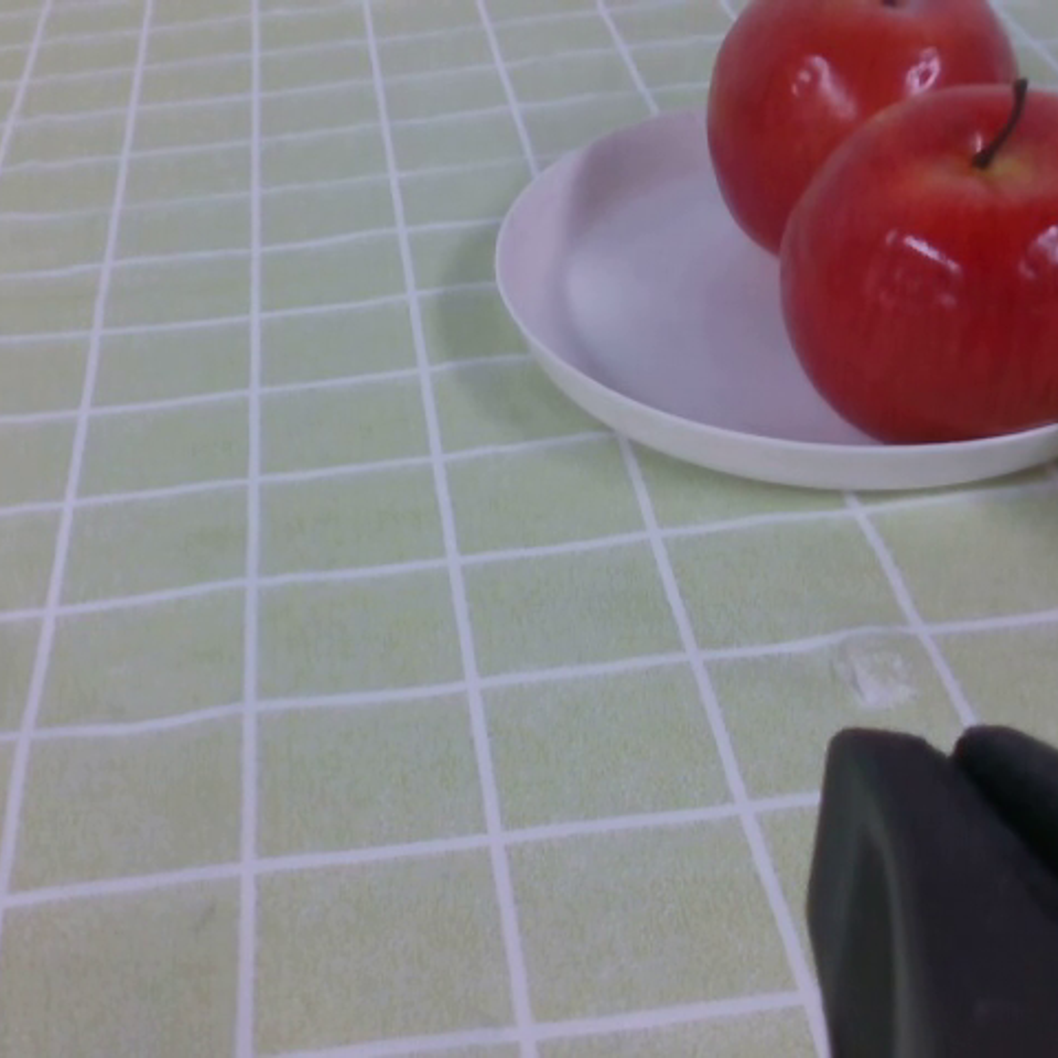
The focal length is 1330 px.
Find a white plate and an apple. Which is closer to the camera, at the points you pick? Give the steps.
White plate: at (638, 296), depth ≈ 39.1 cm
Apple: at (957, 254), depth ≈ 27.9 cm
Depths: 27.9 < 39.1
Answer: apple
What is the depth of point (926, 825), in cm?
9.2
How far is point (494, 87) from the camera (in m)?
0.52
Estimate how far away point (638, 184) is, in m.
0.43
